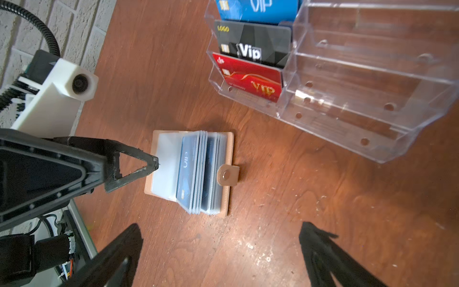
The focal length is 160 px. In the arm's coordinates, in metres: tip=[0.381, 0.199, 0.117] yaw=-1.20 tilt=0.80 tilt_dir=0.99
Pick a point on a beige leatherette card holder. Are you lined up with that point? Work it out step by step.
Beige leatherette card holder: pixel (228, 149)
Spot straight below the gripper: (269, 202)
Error right in the image ≈ -0.052 m
Error up in the image ≈ 0.060 m
Image right, in the arm's axes = (cos(yaw), sin(yaw)) = (cos(-1.20), sin(-1.20)) = (0.362, -0.932)
Image up, in the arm's axes = (-sin(yaw), cos(yaw)) = (0.932, 0.362)
Move = error right · image right + error up · image up = -0.052 · (0.362, -0.932) + 0.060 · (0.932, 0.362) = (0.037, 0.070) m
New position = tip + move = (0.381, 0.199) + (0.037, 0.070) = (0.418, 0.269) m
Distance to move = √(0.037² + 0.070²) = 0.079 m
Lined up (within 0.02 m)? 0.079 ≥ 0.02, so no
